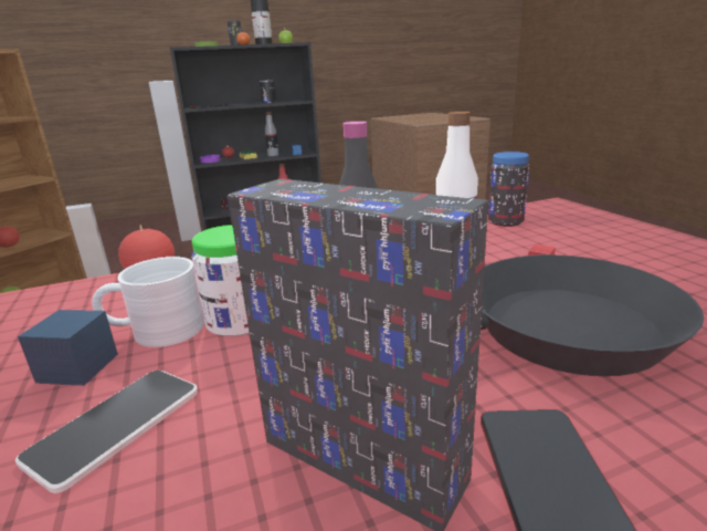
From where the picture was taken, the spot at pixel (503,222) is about 88.6 cm away.
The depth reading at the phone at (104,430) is 40.6 cm.
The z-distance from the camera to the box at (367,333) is 28.2 cm.
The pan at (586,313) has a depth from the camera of 56.1 cm.
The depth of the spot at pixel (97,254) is 240.9 cm.
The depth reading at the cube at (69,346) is 46.5 cm.
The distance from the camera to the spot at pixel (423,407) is 27.7 cm.
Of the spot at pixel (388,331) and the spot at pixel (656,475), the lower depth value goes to the spot at pixel (388,331).
